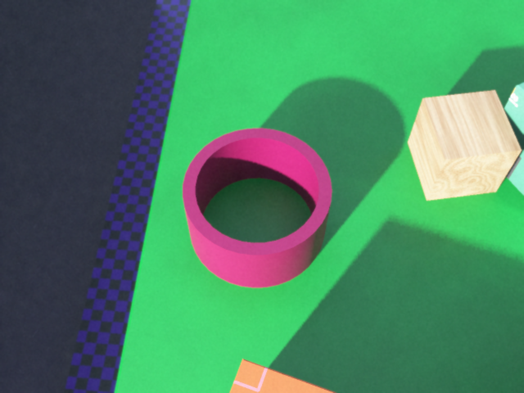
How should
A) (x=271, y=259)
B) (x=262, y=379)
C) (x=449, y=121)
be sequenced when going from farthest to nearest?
(x=449, y=121) → (x=271, y=259) → (x=262, y=379)

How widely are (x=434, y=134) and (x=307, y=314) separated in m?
0.142

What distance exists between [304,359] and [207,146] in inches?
5.70

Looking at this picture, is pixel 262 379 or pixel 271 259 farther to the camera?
pixel 271 259

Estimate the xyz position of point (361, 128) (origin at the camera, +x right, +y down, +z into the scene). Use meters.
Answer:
(0.074, -0.051, 0.468)

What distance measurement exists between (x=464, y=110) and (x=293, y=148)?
0.117 meters

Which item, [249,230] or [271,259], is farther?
[249,230]

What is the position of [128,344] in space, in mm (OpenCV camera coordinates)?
(-81, 90, 382)

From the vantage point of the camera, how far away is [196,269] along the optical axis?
408 mm

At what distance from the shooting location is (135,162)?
1550 mm

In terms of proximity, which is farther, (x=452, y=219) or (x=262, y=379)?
(x=452, y=219)

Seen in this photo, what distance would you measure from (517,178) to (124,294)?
3.527 feet

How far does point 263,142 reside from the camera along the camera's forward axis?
0.408 m

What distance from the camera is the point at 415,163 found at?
0.450 meters

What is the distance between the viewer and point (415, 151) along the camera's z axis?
44.7cm

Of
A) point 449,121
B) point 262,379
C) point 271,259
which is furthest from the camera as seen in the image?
point 449,121

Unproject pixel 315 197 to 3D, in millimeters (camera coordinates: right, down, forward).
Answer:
(35, 1, 404)

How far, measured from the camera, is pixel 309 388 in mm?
297

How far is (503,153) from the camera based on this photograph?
39.7 cm

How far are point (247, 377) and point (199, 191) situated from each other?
5.52 inches

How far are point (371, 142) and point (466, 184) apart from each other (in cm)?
7.6

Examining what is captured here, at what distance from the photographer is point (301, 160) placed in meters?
0.402

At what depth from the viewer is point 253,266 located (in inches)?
14.71
